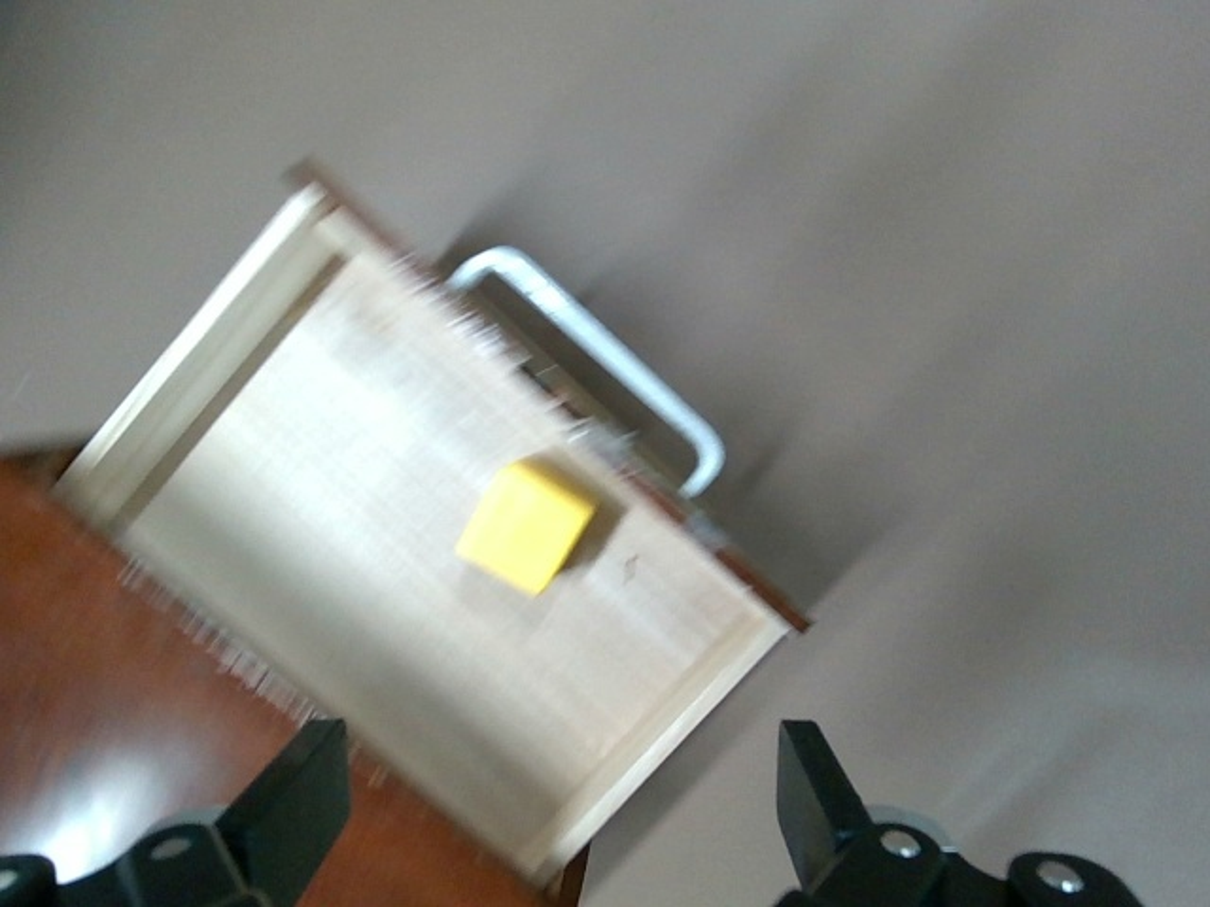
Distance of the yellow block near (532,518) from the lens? approx. 15.0 inches
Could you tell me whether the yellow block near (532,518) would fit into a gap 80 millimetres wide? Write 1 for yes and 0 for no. 1
